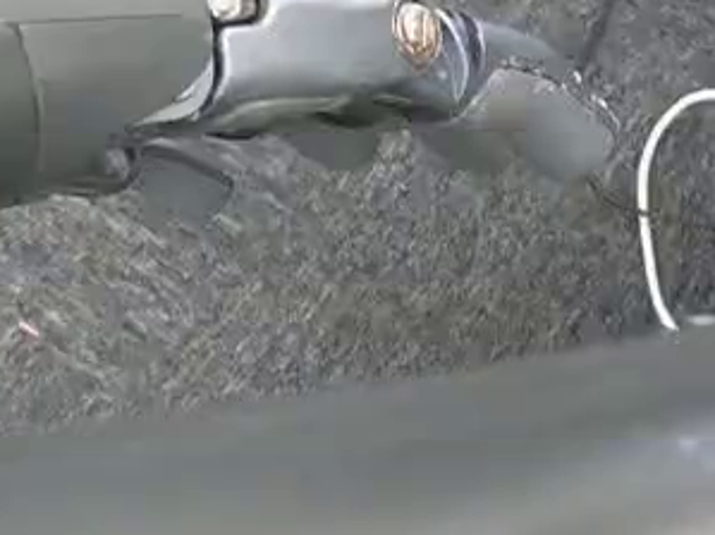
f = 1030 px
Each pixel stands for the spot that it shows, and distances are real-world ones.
Kindly provide the distance between point (27, 326) and point (266, 285).
180 mm.
Estimate the true distance between point (579, 15) and point (192, 235).
349 mm.
Camera-to-point (214, 244) range?
784 mm.
In this picture, how far from the camera is point (192, 235)?
785 mm.
depth from camera for point (27, 326)
762 mm.
What's the depth of point (455, 352) in this frame?
783 mm.
